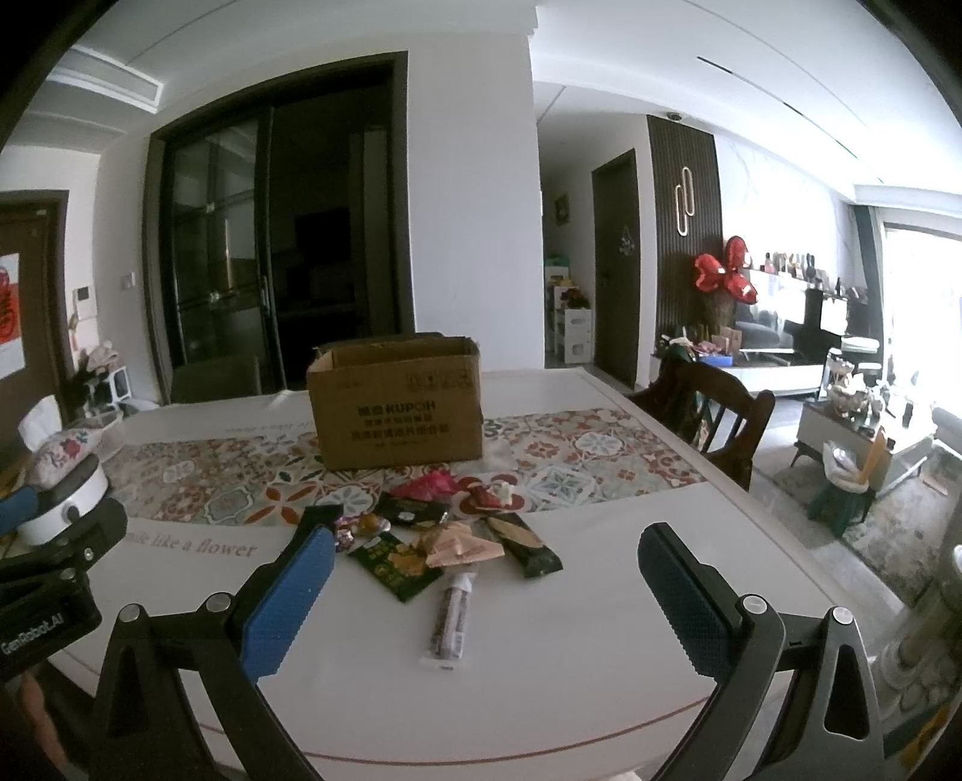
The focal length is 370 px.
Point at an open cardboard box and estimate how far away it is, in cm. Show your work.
Position in the image: (396, 409)
Edge pixels: (311, 408), (480, 394)
Apparent size = sqrt((480 - 311)^2 + (408 - 394)^2) = 170 px
Real size: about 22.8 cm
Distance = focal length * real size / apparent size = 370 * 22.8 / 170 = 49.6 cm
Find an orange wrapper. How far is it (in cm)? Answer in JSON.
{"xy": [463, 547], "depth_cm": 30.4}
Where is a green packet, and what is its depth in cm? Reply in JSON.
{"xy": [394, 565], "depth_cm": 31.5}
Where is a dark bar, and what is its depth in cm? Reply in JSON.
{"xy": [526, 543], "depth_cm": 33.1}
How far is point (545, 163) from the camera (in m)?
3.448
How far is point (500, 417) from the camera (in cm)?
67.0
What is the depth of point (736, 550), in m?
0.305
